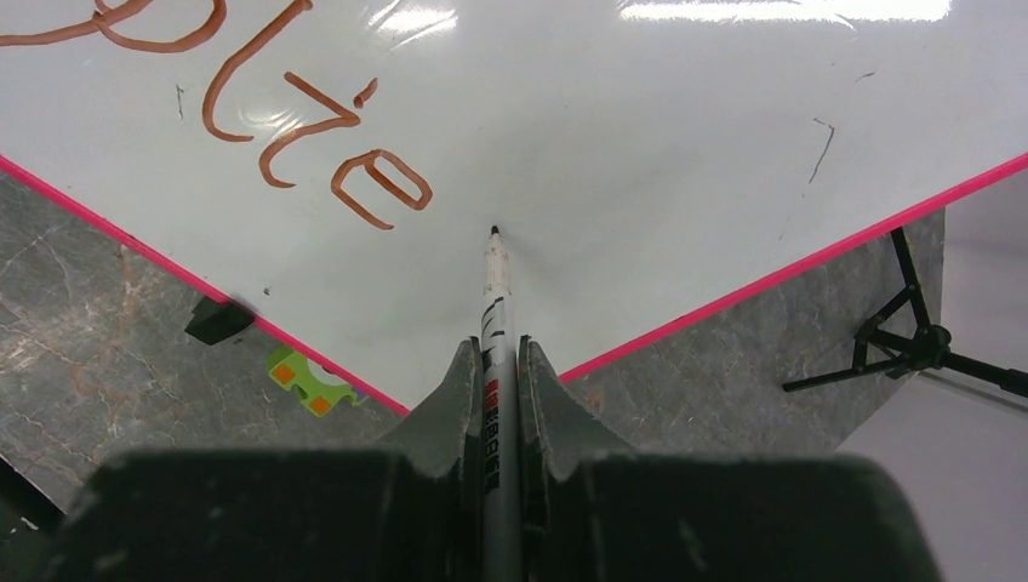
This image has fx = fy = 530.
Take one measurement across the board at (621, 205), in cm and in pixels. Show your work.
True size ≈ 29.9 cm
Edges: (66, 205), (938, 205)
Size in pixels = 938 − 66 = 872 px
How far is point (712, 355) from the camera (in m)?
0.417
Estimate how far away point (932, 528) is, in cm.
48.6
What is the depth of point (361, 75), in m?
0.149
